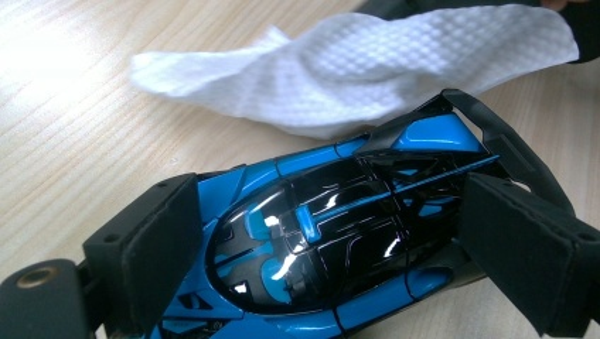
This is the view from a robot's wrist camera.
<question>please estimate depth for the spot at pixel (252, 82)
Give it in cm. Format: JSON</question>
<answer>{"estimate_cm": 13.6}</answer>
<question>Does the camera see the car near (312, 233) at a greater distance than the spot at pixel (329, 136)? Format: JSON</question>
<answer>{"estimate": false}</answer>
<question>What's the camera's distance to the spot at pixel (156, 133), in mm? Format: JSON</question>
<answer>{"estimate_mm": 144}</answer>
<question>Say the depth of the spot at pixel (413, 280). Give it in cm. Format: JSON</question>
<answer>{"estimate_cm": 9.4}</answer>
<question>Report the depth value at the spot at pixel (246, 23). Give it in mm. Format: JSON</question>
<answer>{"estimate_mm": 189}</answer>
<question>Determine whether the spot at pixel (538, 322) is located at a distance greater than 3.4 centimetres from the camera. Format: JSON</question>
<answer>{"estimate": true}</answer>
